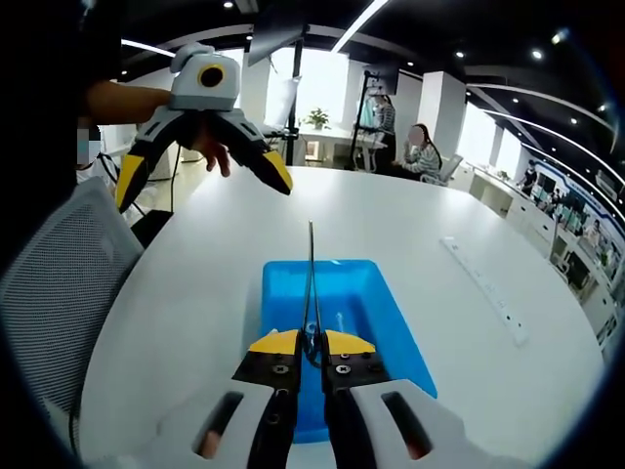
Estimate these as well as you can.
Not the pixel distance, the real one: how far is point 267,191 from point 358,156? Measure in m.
2.038 metres
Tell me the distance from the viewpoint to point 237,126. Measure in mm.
186 millimetres
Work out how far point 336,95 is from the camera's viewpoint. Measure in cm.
334.0 centimetres
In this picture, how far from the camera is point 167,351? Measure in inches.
5.8 inches
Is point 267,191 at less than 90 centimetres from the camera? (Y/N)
Y
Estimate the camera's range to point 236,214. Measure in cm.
38.6 centimetres
